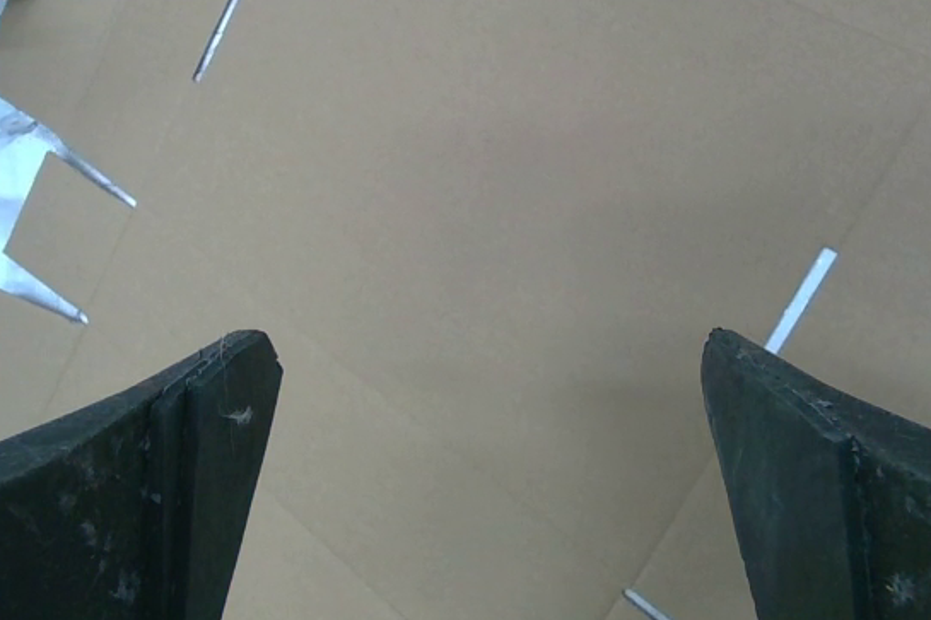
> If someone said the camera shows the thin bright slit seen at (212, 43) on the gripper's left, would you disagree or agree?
agree
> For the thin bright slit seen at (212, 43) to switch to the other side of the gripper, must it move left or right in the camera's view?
right
